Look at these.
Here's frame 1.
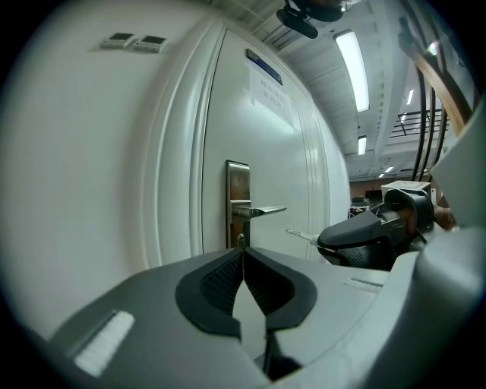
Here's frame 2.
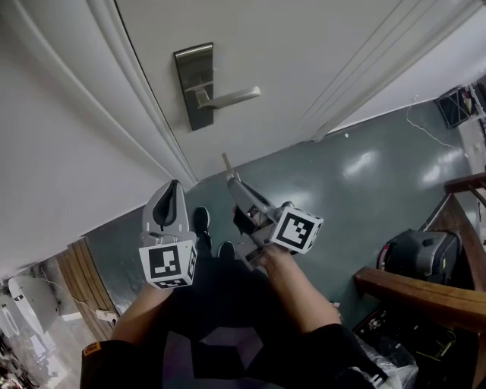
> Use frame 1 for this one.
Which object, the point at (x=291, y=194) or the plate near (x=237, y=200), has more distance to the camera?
the point at (x=291, y=194)
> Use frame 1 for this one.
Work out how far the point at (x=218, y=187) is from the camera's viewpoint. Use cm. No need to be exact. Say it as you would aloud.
twenty-six centimetres
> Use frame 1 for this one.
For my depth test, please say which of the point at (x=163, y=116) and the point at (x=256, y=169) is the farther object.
the point at (x=256, y=169)
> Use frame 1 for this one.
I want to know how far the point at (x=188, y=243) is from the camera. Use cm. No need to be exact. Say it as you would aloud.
twenty centimetres
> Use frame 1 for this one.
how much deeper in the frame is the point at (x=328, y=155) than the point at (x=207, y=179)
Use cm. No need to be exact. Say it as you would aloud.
seventy-nine centimetres
